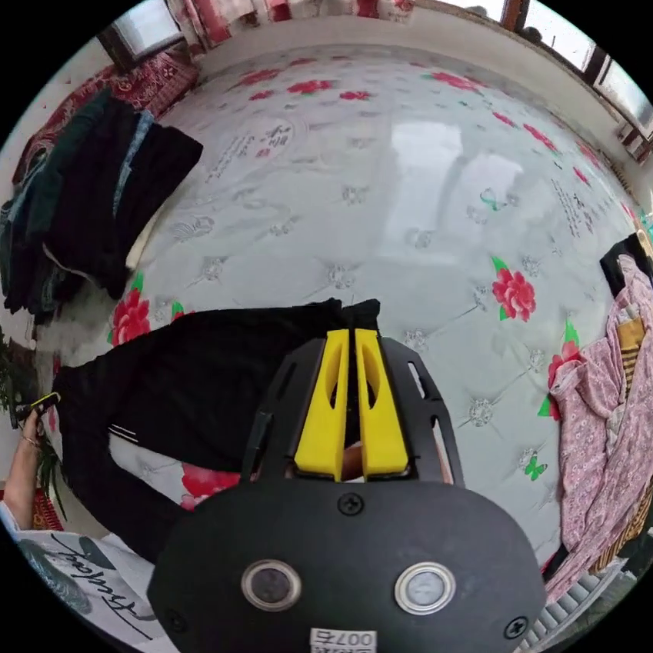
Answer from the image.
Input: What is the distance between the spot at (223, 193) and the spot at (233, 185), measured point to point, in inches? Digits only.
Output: 0.8
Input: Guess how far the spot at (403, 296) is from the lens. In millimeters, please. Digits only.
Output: 232
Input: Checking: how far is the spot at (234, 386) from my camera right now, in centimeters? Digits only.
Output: 23.3
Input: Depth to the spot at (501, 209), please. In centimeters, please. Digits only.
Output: 24.0
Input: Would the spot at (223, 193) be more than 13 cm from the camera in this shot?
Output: yes
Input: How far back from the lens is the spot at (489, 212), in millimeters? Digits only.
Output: 240
